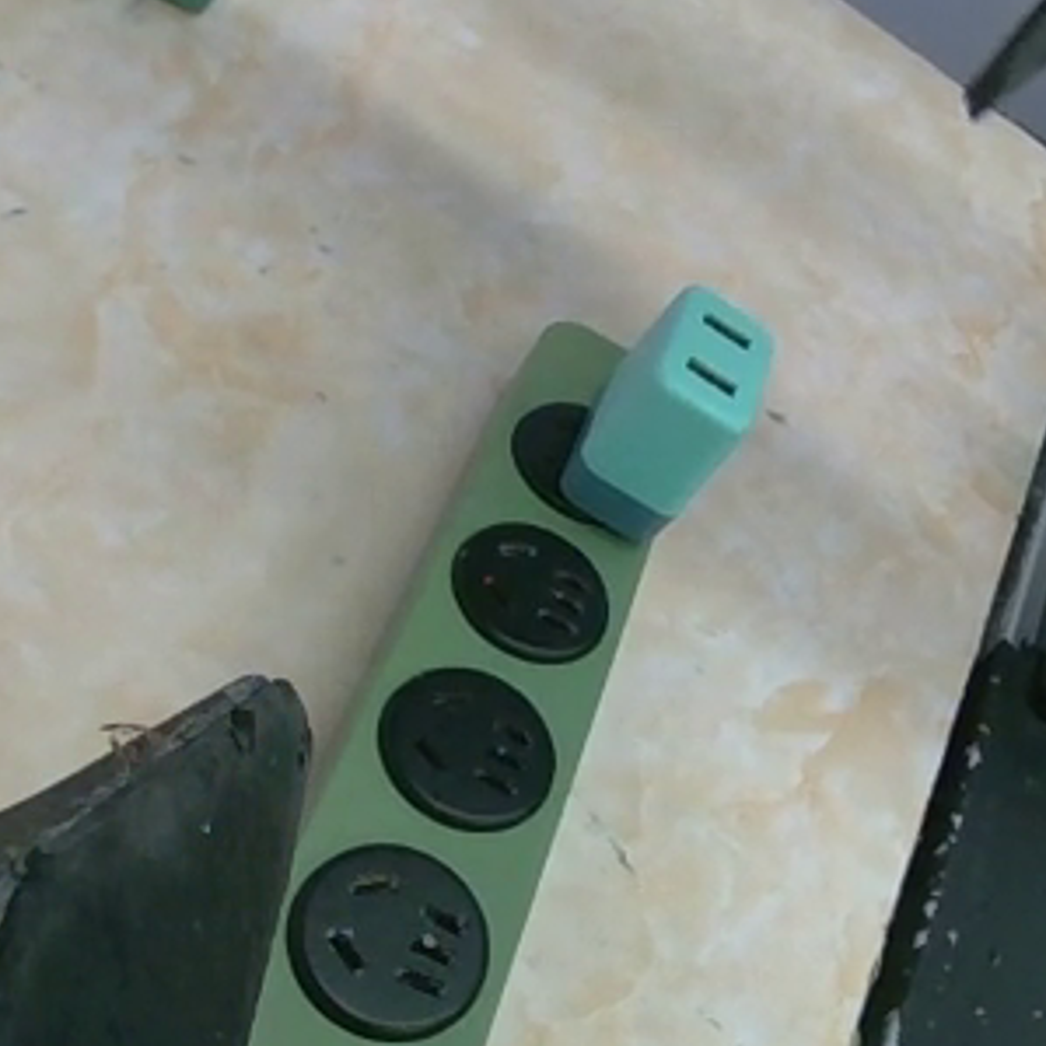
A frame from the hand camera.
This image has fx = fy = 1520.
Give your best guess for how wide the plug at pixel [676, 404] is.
roughly 0.030 m
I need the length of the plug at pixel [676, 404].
Maybe 0.058 m.
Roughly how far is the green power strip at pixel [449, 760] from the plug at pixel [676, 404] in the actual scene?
0.089 m or so.
